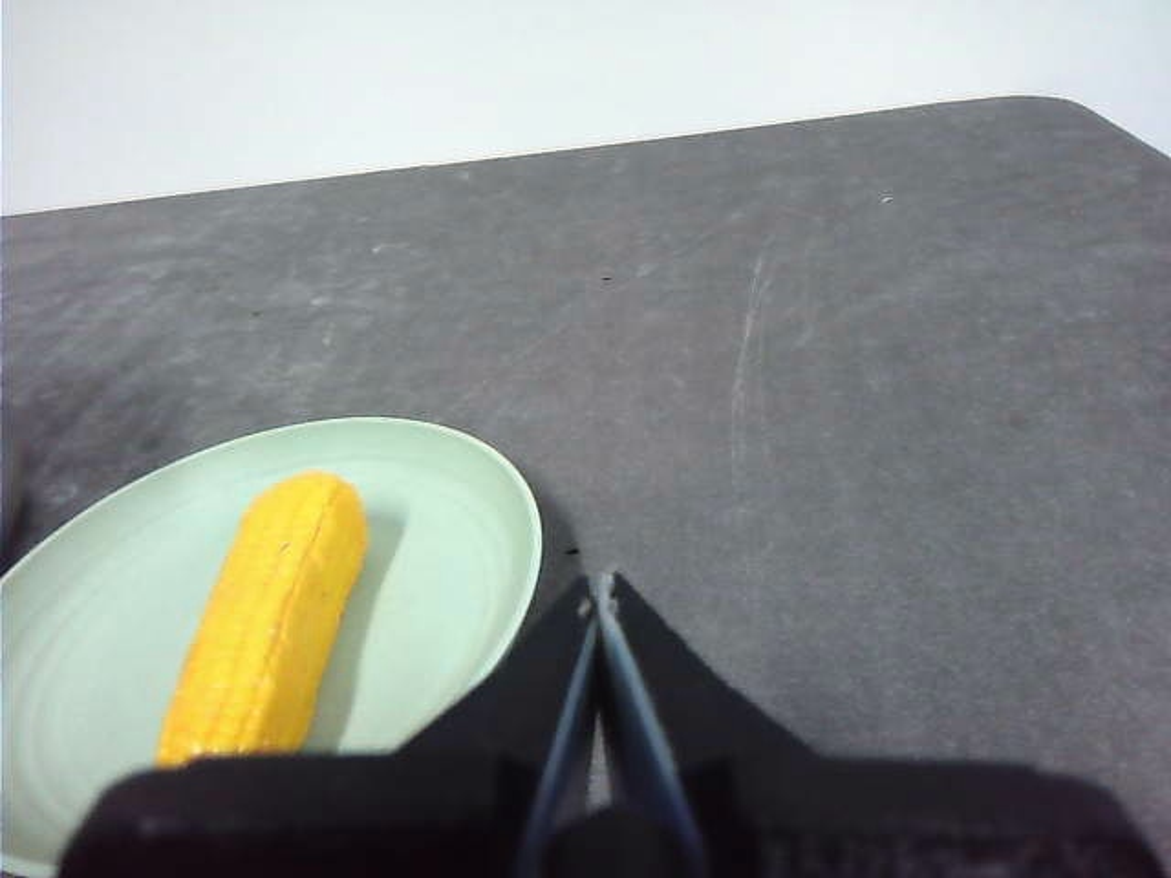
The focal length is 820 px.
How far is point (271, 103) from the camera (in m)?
0.751
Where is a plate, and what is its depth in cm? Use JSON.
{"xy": [103, 602], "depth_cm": 31.6}
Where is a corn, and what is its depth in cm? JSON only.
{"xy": [258, 657], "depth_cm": 23.8}
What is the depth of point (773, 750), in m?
0.080
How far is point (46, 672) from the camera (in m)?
0.289
